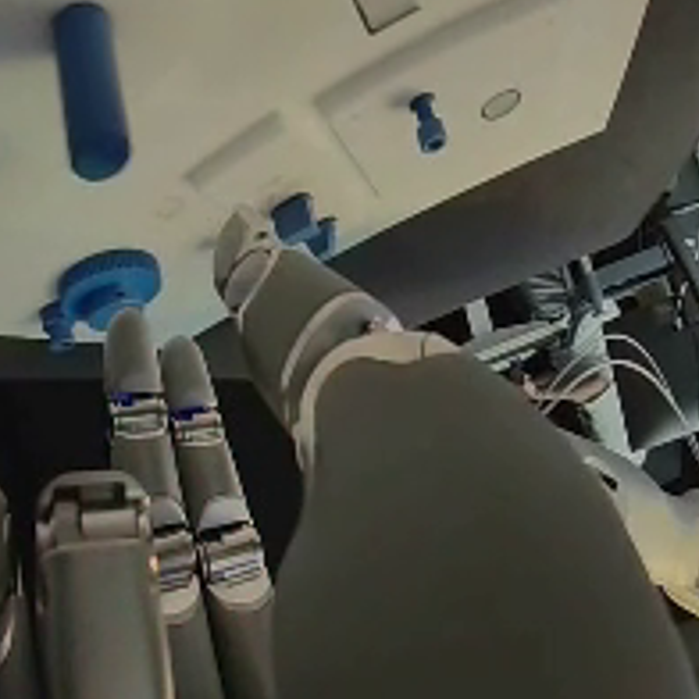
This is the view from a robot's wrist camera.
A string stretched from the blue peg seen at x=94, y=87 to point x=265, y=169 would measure 13.0 centimeters.
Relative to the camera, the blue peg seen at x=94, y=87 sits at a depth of 10.3 centimeters.
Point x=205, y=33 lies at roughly 14.8 centimeters from the camera.
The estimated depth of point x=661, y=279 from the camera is 137.6 centimeters.
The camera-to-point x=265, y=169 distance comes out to 23.0 centimeters.
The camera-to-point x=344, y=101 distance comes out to 20.5 centimeters.
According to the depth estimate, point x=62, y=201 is 18.7 centimeters from the camera.
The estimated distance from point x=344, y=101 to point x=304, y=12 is 5.0 centimeters.
